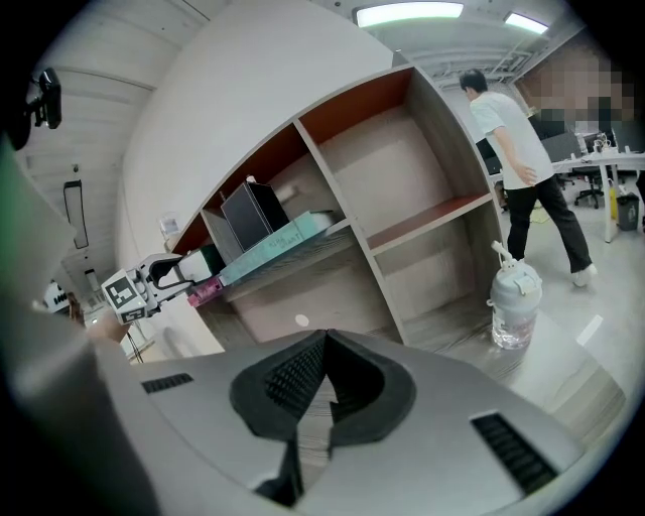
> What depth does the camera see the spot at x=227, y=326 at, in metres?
0.518 metres
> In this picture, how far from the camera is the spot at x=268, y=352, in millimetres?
64 millimetres
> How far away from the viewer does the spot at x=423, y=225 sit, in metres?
0.222 metres
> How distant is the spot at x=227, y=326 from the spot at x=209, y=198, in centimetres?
49.0 centimetres
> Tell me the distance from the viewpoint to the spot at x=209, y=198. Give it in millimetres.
299 millimetres
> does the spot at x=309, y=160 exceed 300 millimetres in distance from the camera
yes
